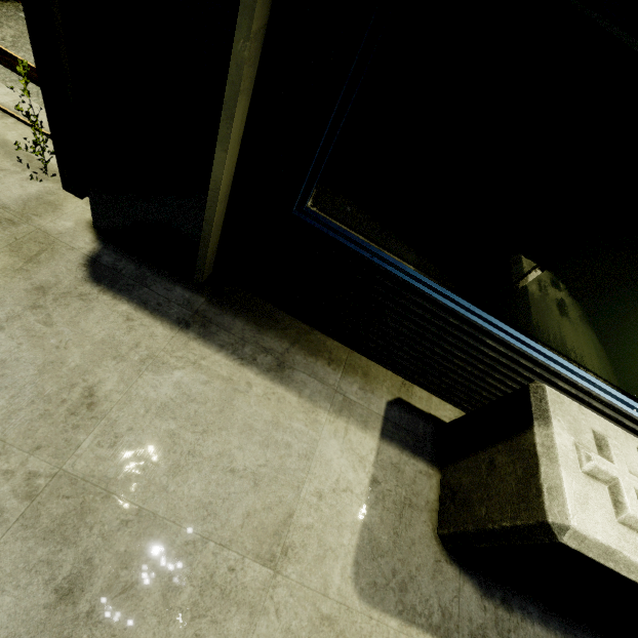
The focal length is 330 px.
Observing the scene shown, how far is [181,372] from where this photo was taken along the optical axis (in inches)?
89.9

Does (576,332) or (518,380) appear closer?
(576,332)

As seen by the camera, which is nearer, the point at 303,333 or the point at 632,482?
the point at 632,482

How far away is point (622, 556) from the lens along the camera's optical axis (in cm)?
165

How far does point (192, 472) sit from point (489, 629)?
7.13ft

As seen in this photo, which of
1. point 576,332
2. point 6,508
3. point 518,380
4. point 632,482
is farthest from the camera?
point 518,380

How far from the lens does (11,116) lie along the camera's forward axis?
9.77 ft

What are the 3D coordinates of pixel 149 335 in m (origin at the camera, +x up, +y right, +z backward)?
(-0.12, -1.21, -2.34)

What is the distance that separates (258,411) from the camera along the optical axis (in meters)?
2.35

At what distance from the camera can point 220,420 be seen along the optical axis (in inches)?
86.9

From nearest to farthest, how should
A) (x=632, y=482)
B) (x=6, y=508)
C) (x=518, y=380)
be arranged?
(x=6, y=508), (x=632, y=482), (x=518, y=380)

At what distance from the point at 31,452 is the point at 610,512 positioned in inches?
123

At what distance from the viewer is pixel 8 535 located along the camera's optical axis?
1.54m

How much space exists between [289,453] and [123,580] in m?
1.06

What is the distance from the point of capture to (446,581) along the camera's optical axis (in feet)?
7.21

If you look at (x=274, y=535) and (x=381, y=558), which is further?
(x=381, y=558)

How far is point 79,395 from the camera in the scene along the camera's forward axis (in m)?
1.97

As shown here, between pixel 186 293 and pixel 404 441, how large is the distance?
7.04 feet

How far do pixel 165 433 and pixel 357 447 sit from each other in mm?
1349

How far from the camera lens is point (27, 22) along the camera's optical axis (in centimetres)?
191

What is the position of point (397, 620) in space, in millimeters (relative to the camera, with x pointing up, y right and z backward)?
(-1799, 467, -1961)

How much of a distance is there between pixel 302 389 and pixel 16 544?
1.73 meters

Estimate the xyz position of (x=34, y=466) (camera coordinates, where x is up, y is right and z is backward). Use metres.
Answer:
(-0.77, -1.49, -1.71)
